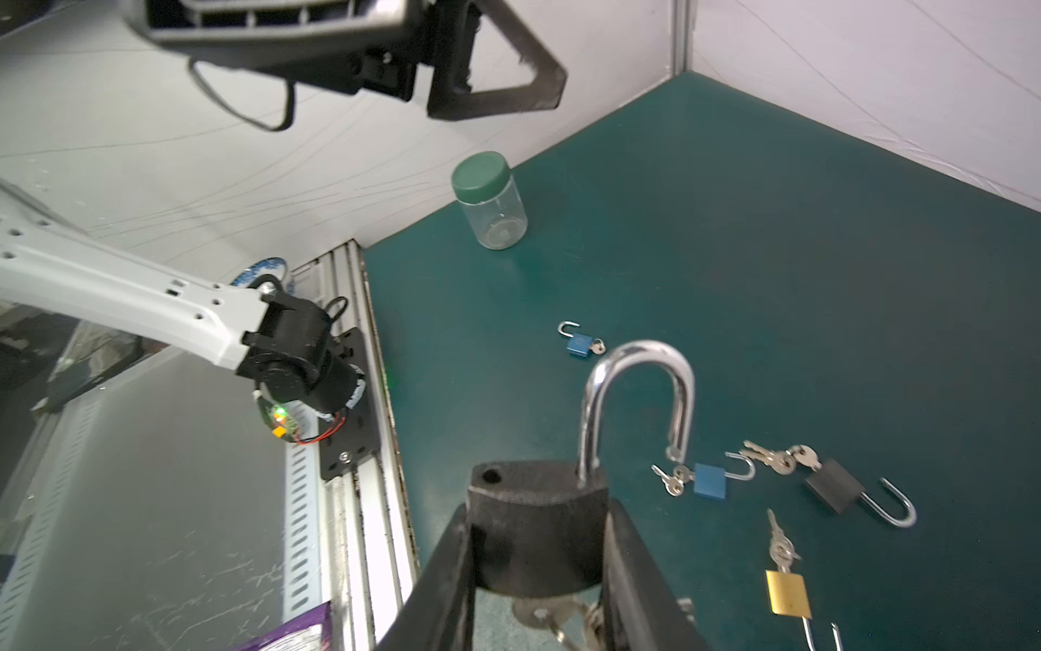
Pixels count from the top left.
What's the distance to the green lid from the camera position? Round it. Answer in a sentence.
It's about 0.49 m away.
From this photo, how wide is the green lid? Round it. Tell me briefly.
Just about 0.08 m.
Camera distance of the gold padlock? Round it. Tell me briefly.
Roughly 0.26 m from the viewpoint.
